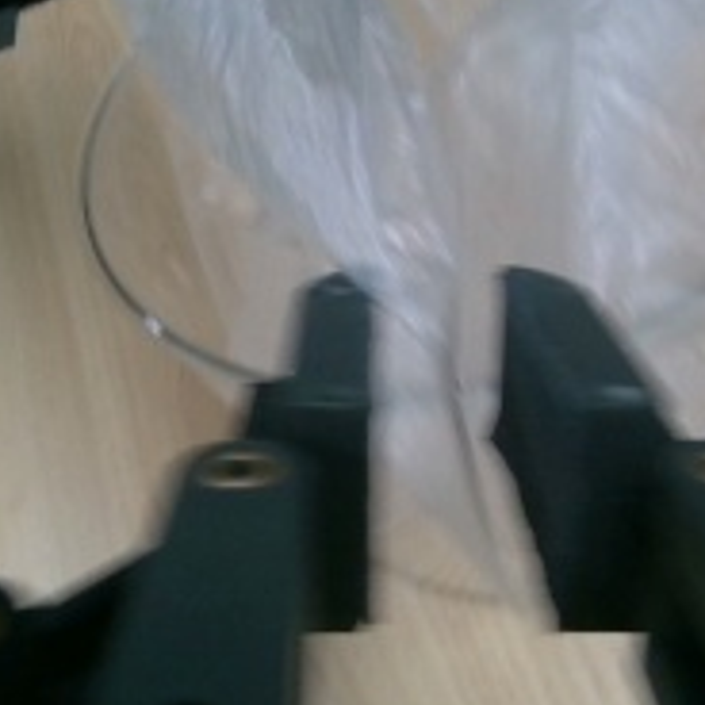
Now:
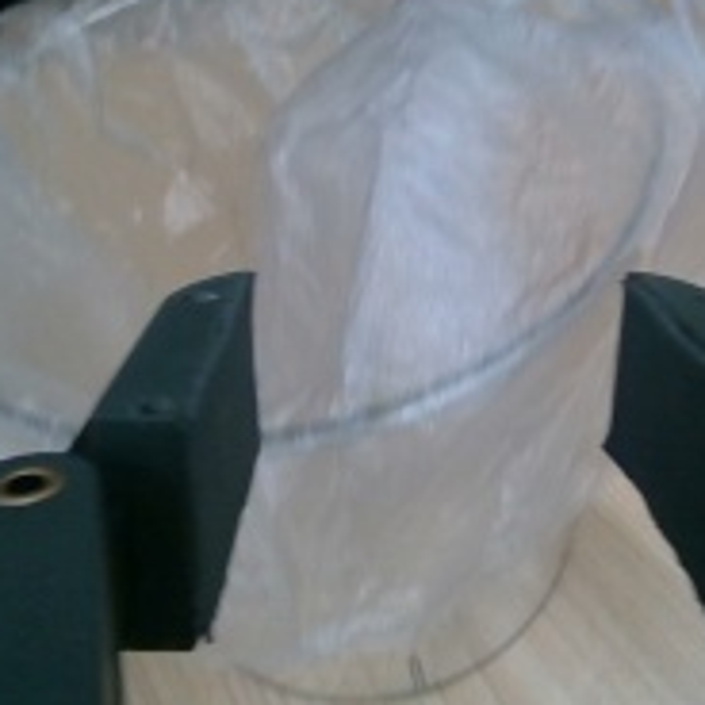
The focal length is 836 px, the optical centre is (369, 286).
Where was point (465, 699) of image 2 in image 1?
hidden
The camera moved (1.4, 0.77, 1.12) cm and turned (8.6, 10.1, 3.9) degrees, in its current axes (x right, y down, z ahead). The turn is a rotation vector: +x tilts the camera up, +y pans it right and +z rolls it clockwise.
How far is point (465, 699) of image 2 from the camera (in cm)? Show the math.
In image 1: hidden, so can't triangulate
Depth ≈ 24.3 cm
